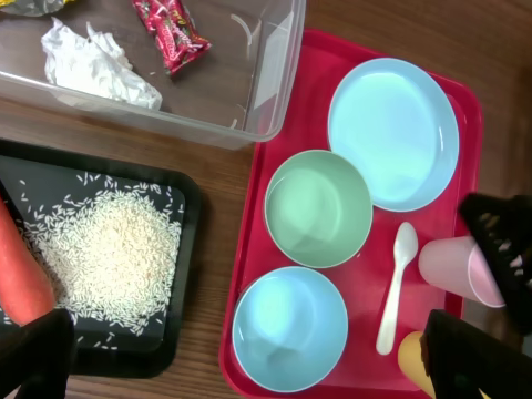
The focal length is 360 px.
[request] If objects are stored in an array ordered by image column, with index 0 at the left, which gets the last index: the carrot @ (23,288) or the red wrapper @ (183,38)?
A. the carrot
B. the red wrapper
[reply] B.
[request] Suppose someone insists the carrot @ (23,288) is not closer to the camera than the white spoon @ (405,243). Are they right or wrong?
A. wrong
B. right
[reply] A.
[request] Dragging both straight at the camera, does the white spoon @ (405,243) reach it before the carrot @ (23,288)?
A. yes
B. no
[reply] B.
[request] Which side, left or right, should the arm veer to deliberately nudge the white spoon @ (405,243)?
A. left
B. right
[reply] B.
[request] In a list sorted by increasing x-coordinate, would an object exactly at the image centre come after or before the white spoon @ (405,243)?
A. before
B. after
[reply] A.
